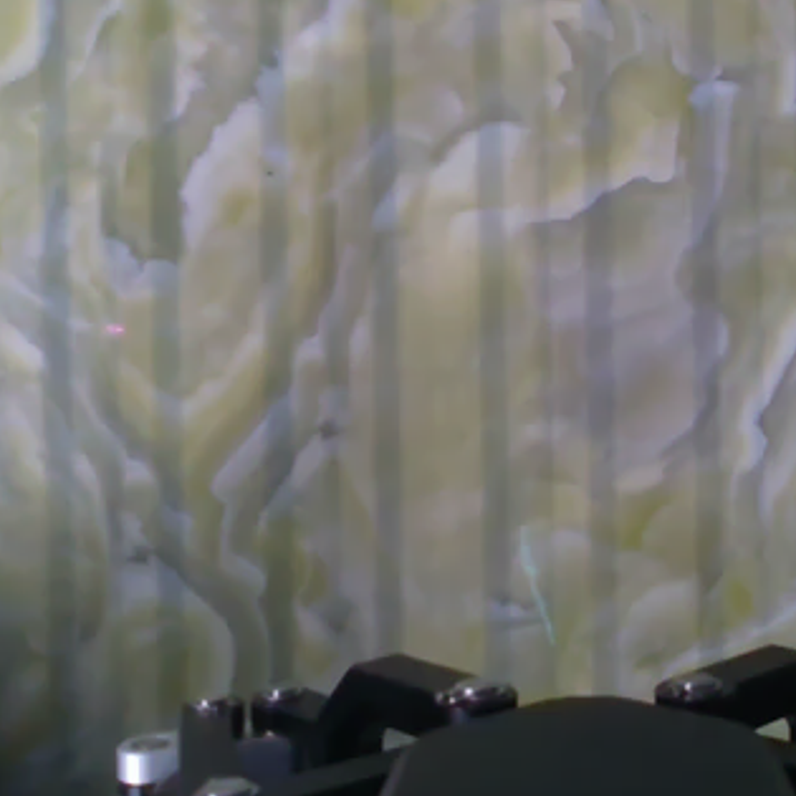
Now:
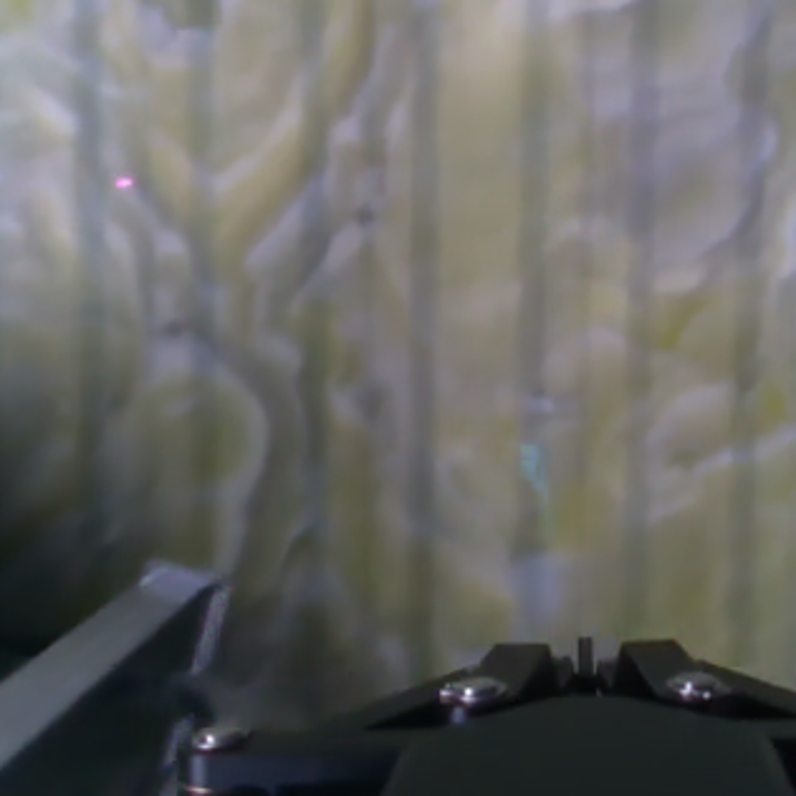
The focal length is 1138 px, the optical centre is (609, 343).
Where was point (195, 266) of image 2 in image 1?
[162, 491]
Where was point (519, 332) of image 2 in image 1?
[485, 538]
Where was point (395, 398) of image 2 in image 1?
[364, 610]
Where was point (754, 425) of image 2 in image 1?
[723, 620]
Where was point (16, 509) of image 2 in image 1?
out of view
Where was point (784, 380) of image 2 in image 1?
[750, 573]
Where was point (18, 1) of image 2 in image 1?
out of view
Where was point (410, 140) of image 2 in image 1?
[371, 356]
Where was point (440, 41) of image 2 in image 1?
[397, 260]
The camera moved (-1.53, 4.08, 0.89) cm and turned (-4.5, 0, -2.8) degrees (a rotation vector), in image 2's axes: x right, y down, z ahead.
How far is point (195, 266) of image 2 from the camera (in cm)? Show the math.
Match in image 1: (162, 491)
Lens distortion: small
Corrected for the turn = (162, 491) rotated by (4.5, 0, 2.8) degrees = (160, 379)
Disparity in y = 379 - 266 = 113 px
Pixels from centre = 379 - 343 = 36 px
Depth = (focal length · move down - pixels from centre · move ahead) / disparity = (1138 · 4.08 - 36 · 0.89) / 113 = (4643.04 - 32.04) / 113 = 4611 / 113 = 40.8 cm
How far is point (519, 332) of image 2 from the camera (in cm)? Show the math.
Match in image 1: (485, 538)
Lens distortion: small
Corrected for the turn = (485, 538) rotated by (4.5, 0, 2.8) degrees = (479, 441)
Disparity in y = 441 - 332 = 109 px
Pixels from centre = 441 - 343 = 98 px
Depth = (focal length · move down - pixels from centre · move ahead) / disparity = (1138 · 4.08 - 98 · 0.89) / 109 = (4643.04 - 87.22) / 109 = 4555.82 / 109 = 41.8 cm
